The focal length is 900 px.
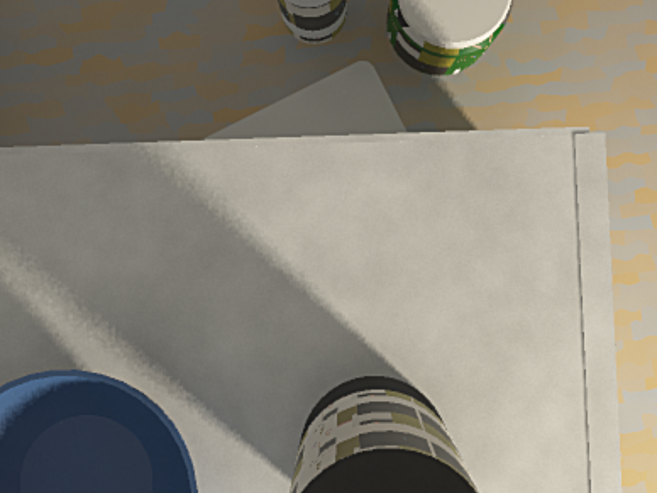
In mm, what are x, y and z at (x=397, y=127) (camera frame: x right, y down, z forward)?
(58, -99, 748)

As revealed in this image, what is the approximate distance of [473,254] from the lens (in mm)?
464

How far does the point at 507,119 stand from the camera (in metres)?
0.746

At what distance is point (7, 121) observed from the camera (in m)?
0.754

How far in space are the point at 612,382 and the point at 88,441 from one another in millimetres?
267

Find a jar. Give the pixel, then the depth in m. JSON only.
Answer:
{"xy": [447, 4], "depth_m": 0.630}

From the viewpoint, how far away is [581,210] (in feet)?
1.514

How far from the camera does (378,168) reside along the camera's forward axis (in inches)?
18.24

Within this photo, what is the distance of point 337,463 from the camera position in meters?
0.313

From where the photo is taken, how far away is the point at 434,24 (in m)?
0.630

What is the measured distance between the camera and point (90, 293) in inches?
18.41

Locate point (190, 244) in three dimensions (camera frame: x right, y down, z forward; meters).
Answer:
(-0.070, -0.001, 0.466)
